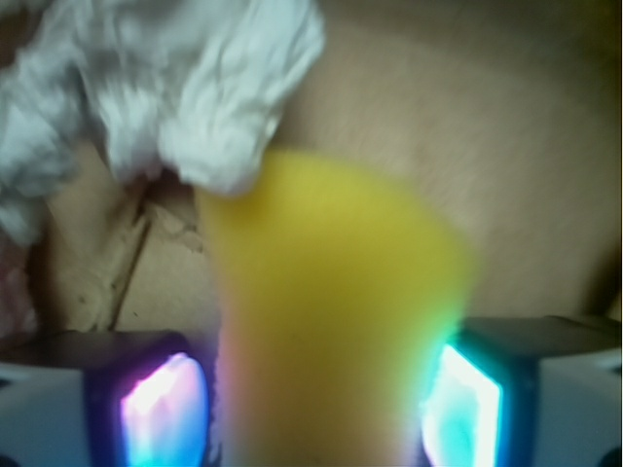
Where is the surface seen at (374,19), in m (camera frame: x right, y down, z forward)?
(0.018, -0.050, 0.071)

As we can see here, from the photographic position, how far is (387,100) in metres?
0.07

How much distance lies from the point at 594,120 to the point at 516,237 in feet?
0.12

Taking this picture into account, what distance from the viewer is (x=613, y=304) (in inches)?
2.69

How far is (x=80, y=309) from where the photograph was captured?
0.208ft

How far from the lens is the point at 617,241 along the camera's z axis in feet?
0.23

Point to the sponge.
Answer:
[331,320]

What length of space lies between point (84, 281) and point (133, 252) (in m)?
0.01

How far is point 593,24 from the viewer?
0.07 meters

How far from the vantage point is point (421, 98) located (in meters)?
0.07

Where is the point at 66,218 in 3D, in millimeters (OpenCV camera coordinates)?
(-47, -4, 63)

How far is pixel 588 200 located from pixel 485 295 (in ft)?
0.12

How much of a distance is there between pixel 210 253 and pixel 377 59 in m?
0.06

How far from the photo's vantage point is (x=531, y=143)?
0.232ft

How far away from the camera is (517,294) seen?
68 millimetres

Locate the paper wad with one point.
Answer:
[165,88]
